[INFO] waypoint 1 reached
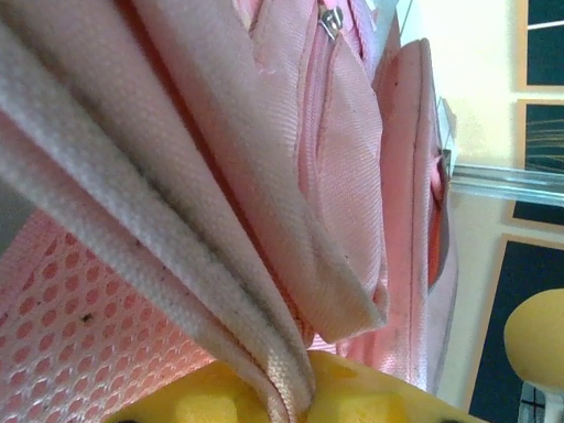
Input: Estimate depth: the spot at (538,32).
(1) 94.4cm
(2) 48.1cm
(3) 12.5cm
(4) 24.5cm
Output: (2) 48.1cm
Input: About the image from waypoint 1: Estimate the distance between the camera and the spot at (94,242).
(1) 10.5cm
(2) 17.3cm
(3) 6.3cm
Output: (3) 6.3cm
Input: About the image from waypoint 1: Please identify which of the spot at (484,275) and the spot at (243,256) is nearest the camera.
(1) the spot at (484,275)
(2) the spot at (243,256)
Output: (2) the spot at (243,256)
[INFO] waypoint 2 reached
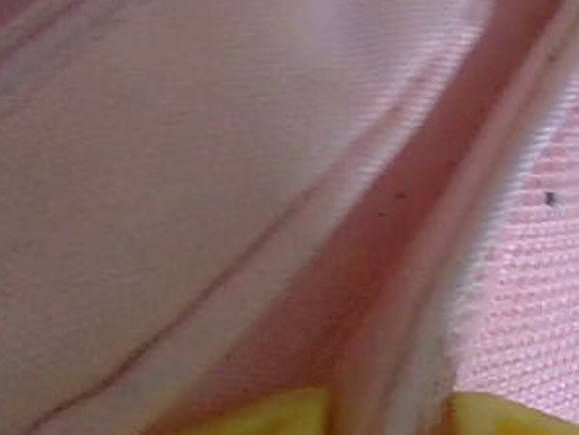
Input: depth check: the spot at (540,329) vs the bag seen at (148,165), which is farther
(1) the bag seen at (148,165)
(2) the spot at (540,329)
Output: (2) the spot at (540,329)
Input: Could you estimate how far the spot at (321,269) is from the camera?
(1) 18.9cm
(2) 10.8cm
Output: (2) 10.8cm
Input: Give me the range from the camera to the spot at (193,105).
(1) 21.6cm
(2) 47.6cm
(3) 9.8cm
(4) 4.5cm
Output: (3) 9.8cm
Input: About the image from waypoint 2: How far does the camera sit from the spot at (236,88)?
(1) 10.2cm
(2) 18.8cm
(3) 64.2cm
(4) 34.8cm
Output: (1) 10.2cm
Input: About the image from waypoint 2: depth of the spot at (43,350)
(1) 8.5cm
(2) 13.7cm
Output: (1) 8.5cm
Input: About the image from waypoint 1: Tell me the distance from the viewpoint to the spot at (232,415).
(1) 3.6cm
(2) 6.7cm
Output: (2) 6.7cm
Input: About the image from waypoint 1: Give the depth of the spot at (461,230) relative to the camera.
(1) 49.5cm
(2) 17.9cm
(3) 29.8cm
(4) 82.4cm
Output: (4) 82.4cm
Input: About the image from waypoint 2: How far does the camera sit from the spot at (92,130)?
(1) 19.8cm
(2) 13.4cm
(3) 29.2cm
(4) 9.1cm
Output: (4) 9.1cm
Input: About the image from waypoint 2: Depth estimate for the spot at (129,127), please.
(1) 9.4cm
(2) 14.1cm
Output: (1) 9.4cm
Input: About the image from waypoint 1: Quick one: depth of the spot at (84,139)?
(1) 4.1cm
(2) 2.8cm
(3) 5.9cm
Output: (3) 5.9cm
